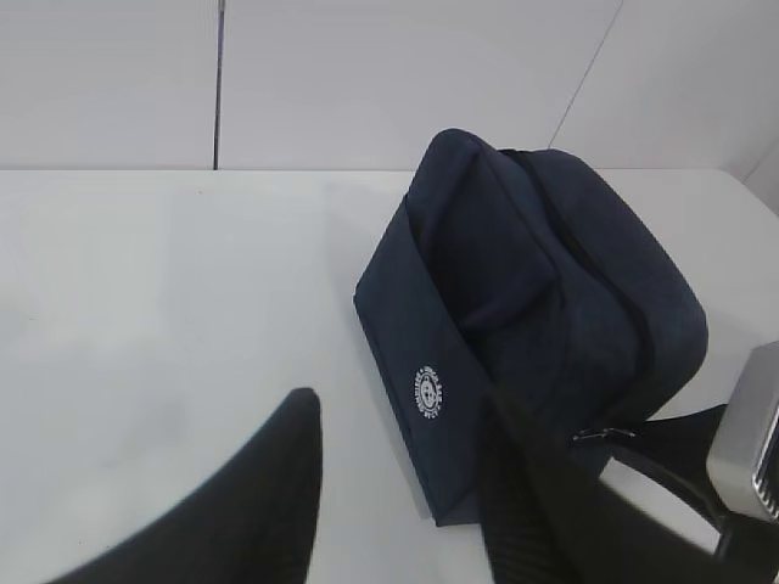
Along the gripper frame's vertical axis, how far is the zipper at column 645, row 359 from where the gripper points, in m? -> 0.082 down
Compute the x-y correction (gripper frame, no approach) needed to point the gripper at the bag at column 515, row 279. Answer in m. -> 0.069 to the right, 0.054 down
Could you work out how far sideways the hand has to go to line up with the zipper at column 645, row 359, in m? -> 0.130 to the right
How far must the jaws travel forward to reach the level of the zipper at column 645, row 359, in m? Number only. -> 0.177
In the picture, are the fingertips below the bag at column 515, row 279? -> yes
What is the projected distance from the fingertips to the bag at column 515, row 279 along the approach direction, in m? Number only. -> 0.218
